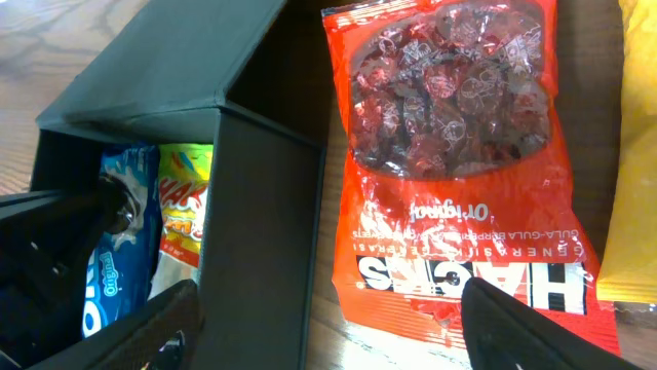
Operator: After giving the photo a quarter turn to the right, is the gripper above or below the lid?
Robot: below
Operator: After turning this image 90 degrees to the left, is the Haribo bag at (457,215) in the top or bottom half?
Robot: top
